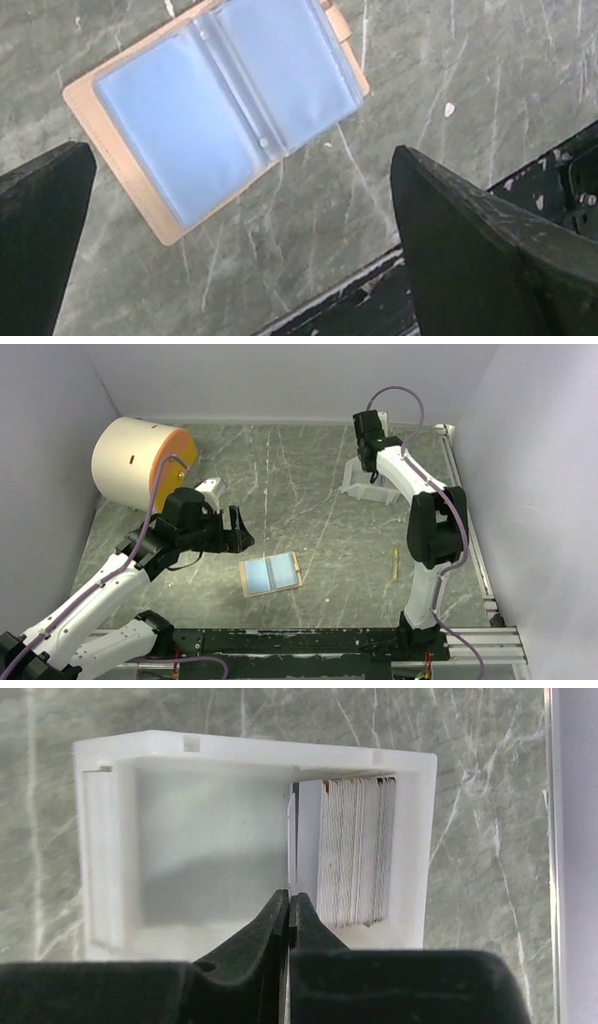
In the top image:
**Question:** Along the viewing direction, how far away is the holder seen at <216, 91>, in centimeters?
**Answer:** Roughly 31.3 cm.

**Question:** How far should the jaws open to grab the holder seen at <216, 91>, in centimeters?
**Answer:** Roughly 10.1 cm.

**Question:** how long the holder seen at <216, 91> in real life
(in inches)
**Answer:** Roughly 6.2 in.

